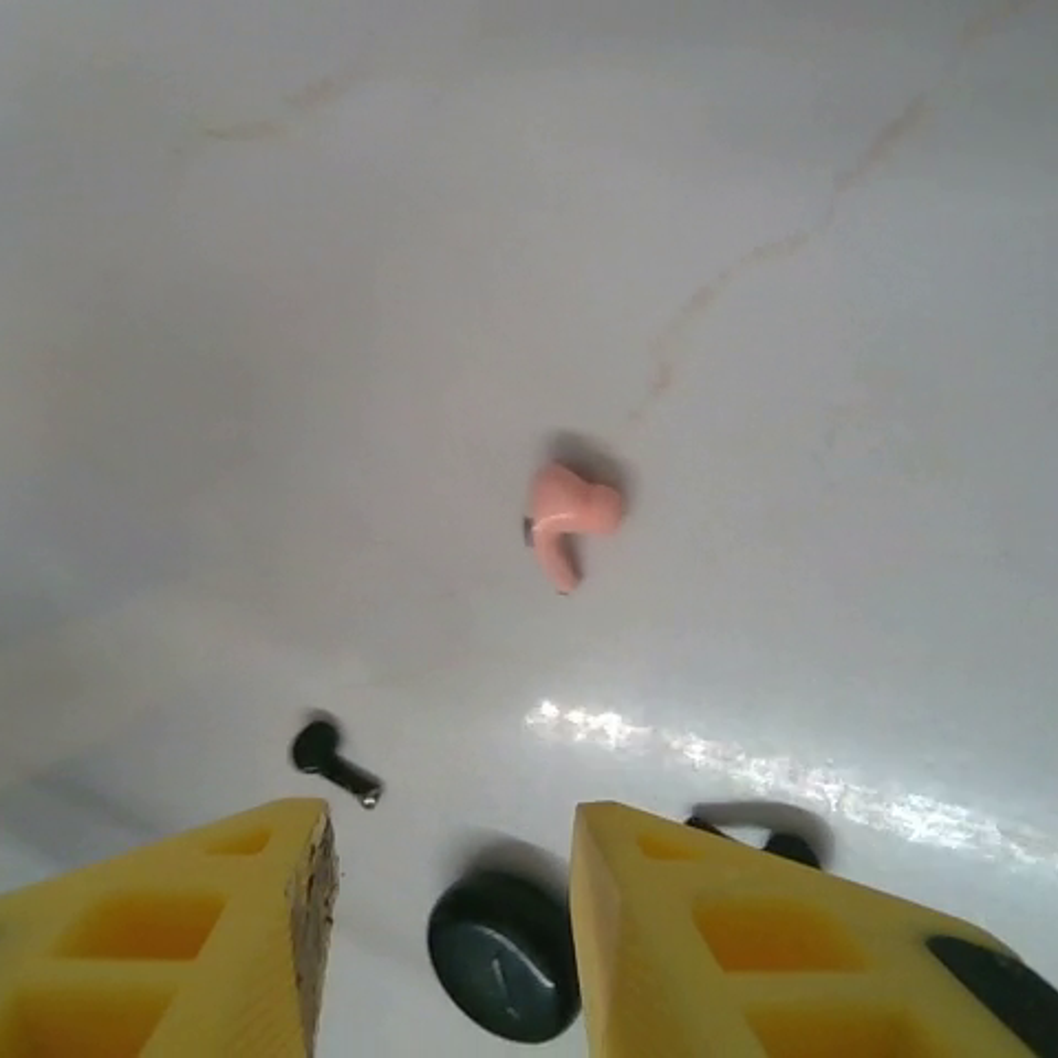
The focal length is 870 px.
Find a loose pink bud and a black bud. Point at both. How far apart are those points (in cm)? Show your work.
Loose pink bud: at (576, 510), depth ≈ 19.8 cm
Black bud: at (336, 759), depth ≈ 27.8 cm
Offset in the image plane ≈ 10.1 cm
Depth offset = 27.8 - 19.8 = 8.0 cm
Total distance = √(offset in the image plane² + depth offset²) = √(10.1² + 8.0²) = 12.9 cm
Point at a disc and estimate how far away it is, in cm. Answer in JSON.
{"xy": [508, 951], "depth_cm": 23.9}
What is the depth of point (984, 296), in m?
0.154
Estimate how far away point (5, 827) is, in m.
0.428
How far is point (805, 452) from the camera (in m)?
0.178
